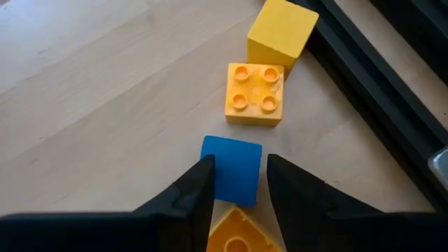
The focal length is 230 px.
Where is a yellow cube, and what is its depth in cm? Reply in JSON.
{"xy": [281, 33], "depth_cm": 12.4}
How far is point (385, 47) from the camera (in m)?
0.148
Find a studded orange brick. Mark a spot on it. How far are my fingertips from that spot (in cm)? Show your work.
Where the fingertips would meet: at (246, 165), depth ≈ 10.9 cm
Studded orange brick: at (255, 94), depth ≈ 12.9 cm
Ahead = object depth − fingertip depth = 12.9 − 10.9 = 2.0 cm
Right of the fingertips ≈ 0.7 cm
Down from the fingertips ≈ -3.7 cm
Total distance = √(ahead² + right² + down²) = √(2.0² + 0.7² + (-3.7)²) = 4.3 cm
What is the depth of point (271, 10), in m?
0.127
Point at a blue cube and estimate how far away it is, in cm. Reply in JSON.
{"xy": [232, 168], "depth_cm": 11.1}
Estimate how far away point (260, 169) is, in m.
0.141
